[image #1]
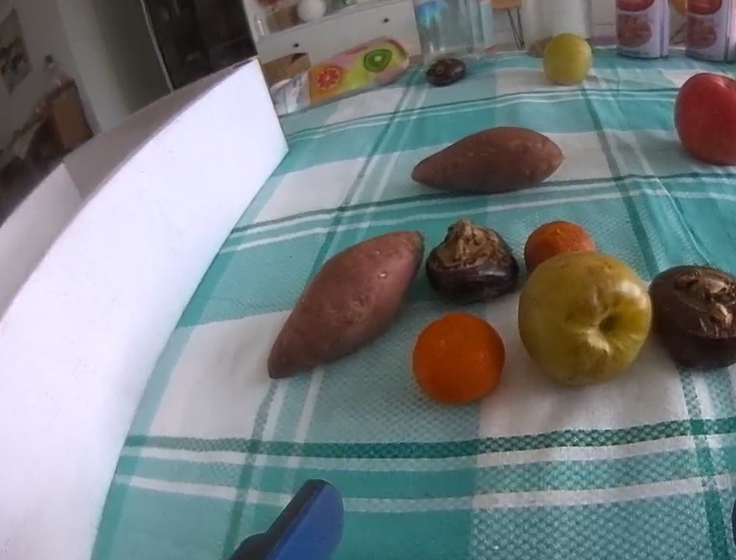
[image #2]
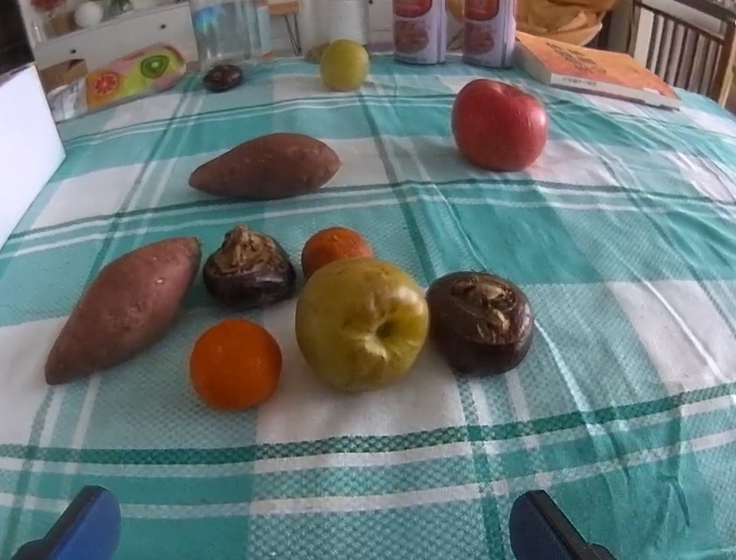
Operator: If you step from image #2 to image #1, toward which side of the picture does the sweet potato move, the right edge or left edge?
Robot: right edge
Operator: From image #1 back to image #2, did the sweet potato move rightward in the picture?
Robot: no
